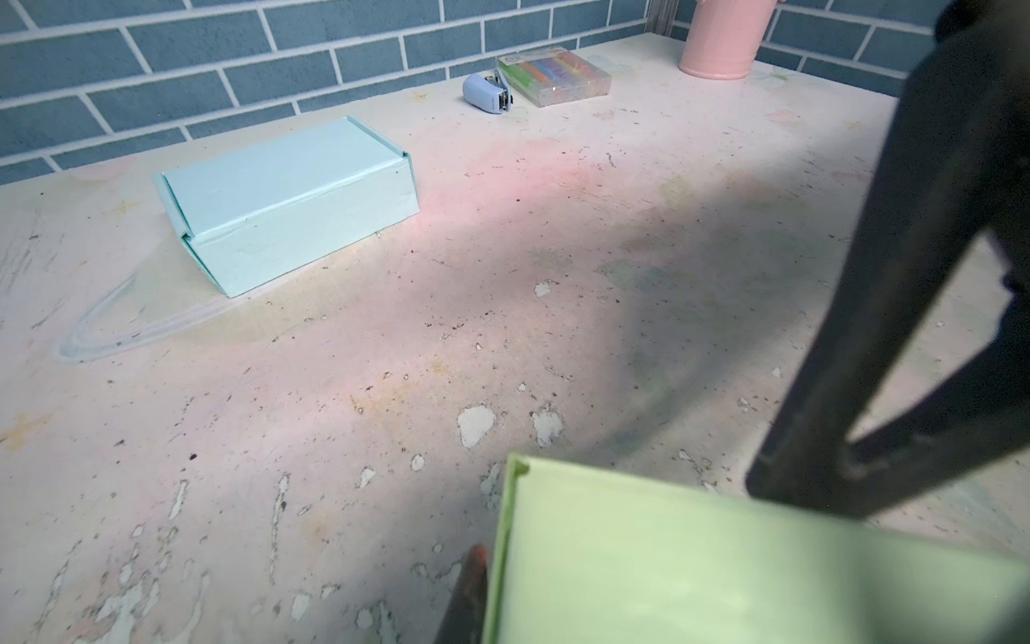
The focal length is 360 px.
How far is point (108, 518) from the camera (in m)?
0.16
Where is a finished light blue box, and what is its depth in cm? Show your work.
Position in the image: (273, 204)
Opposite edges: (182, 240), (399, 148)
Size in pixels = sqrt((399 - 182)**2 + (240 - 148)**2) = 236 px
Physical size ~ 15.2 cm
Depth = focal length * physical size / size in pixels = 360 * 15.2 / 236 = 23.2 cm
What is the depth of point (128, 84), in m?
0.38
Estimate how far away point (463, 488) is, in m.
0.16
